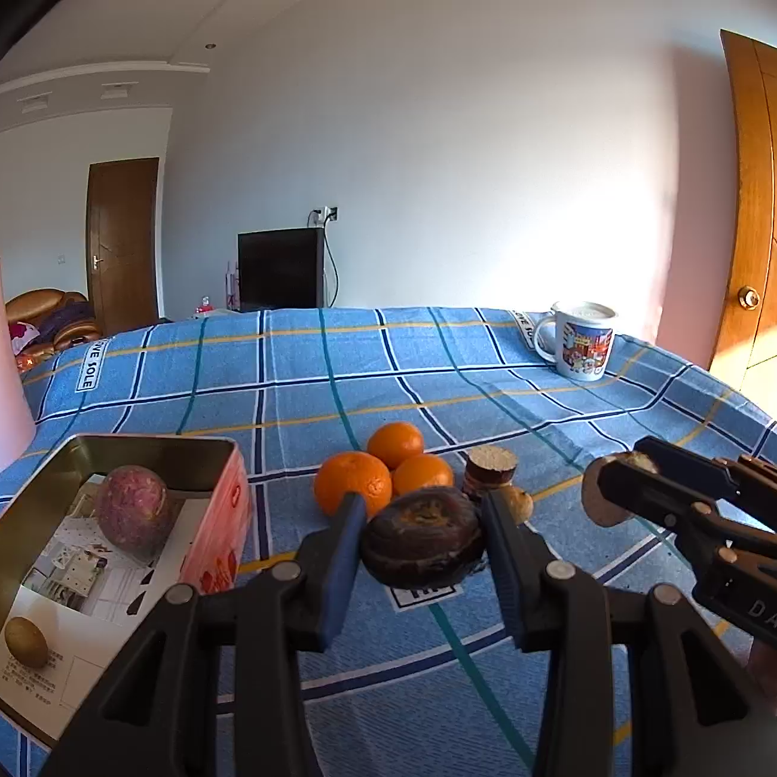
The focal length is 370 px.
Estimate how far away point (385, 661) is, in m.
0.130
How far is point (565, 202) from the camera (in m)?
1.006
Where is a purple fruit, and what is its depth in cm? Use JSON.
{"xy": [135, 519], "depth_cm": 13.9}
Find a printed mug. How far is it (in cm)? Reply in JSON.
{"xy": [584, 324], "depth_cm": 43.2}
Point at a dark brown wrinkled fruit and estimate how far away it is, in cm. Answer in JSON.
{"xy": [425, 541], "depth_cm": 10.0}
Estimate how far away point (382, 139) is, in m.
1.282
